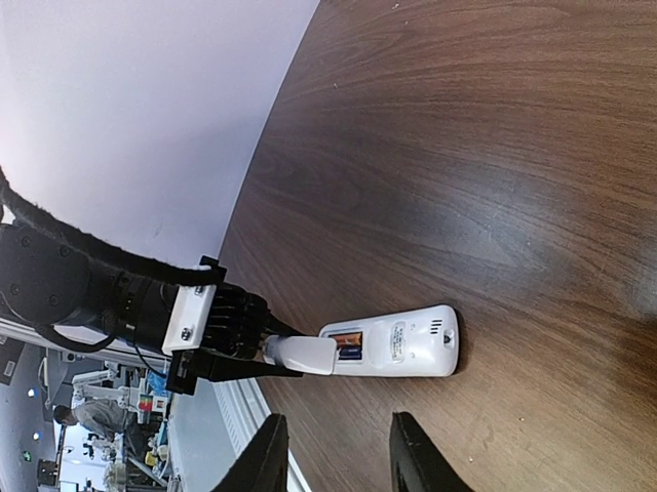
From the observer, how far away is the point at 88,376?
44.10 inches

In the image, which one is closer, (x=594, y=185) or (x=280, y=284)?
(x=594, y=185)

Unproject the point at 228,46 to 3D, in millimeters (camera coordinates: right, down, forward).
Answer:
(-231, -434, 659)

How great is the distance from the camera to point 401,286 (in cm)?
26.2

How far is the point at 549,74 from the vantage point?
0.183 metres

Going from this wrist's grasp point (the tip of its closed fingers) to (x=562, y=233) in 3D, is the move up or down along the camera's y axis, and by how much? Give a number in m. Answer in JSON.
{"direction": "up", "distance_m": 0.060}

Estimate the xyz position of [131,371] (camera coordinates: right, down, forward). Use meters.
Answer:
(-0.851, 0.541, 1.237)

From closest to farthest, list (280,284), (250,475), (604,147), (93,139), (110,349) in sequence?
(250,475) → (604,147) → (280,284) → (93,139) → (110,349)

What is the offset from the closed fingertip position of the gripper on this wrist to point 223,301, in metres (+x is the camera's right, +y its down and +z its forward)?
(-0.058, -0.025, 0.078)

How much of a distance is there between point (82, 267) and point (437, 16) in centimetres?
37.4

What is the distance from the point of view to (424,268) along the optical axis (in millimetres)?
247

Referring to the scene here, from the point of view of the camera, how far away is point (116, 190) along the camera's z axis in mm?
644

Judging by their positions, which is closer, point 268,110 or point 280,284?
point 280,284

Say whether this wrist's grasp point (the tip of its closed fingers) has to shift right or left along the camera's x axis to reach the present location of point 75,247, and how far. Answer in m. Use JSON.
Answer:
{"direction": "left", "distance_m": 0.137}

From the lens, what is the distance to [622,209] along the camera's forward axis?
135 mm

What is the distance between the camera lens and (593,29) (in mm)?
154

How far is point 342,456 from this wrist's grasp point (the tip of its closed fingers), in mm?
212

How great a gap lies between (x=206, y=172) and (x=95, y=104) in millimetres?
298

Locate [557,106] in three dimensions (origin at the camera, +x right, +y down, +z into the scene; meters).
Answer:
(0.142, -0.087, 0.176)

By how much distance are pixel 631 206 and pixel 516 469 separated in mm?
152

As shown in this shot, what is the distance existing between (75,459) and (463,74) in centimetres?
434.7

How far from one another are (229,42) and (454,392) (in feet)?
2.529

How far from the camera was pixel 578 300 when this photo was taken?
147 millimetres

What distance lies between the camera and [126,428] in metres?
2.719

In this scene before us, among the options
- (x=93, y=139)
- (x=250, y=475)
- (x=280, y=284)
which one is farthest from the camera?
(x=93, y=139)

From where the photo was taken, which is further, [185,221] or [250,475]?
[185,221]

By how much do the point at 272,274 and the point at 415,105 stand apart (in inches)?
11.30
